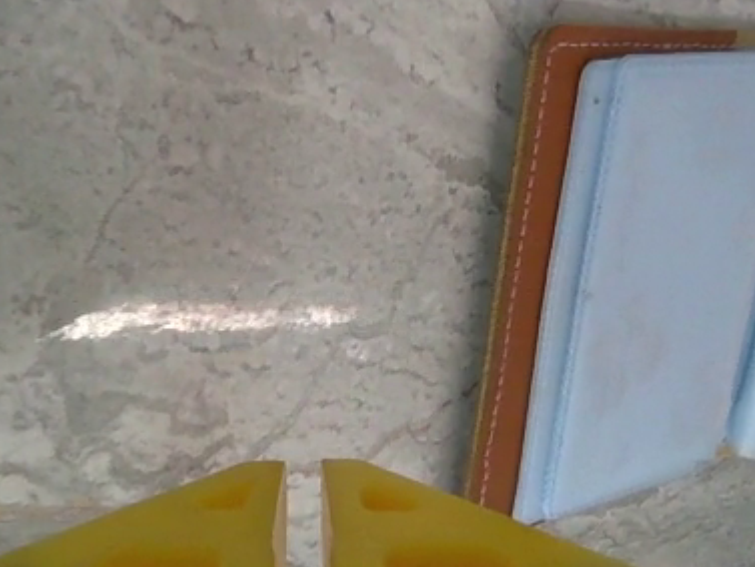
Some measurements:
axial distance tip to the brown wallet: 61 millimetres
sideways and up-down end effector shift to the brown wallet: right: 43 millimetres, then up: 40 millimetres
